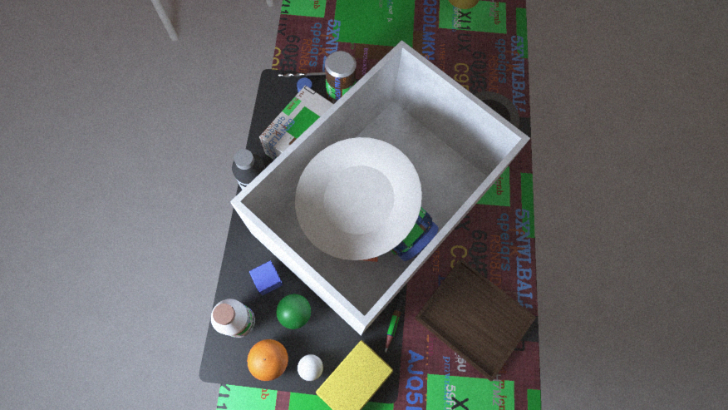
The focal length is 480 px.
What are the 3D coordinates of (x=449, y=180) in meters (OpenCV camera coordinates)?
(0.158, -0.046, 0.899)

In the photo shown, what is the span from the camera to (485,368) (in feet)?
2.610

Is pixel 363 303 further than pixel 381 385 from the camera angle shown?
Yes

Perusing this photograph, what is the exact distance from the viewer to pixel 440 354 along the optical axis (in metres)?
0.802

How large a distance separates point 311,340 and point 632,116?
1.530 m

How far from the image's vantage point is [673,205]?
1.656 meters

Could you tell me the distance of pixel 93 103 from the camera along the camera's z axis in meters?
1.693

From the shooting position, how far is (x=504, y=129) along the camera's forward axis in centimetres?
75.9

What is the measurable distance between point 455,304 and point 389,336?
0.127m

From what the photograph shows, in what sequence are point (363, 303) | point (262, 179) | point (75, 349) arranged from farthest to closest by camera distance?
point (75, 349)
point (363, 303)
point (262, 179)

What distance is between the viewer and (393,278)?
83.6 cm

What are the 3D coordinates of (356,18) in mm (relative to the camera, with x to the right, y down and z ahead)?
(-15, -388, 1013)

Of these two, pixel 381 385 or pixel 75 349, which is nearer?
pixel 381 385

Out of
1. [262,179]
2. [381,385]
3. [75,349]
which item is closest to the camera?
[262,179]

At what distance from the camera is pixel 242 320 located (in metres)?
0.724

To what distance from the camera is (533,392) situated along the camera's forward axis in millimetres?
789

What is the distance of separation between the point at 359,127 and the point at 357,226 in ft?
0.773

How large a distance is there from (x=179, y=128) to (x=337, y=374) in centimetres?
121.8

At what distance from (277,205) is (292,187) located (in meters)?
0.041

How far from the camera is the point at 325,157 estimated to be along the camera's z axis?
0.769m

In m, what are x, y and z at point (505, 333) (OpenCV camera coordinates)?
(0.238, 0.216, 0.814)

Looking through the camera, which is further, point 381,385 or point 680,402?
point 680,402

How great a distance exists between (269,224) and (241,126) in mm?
921
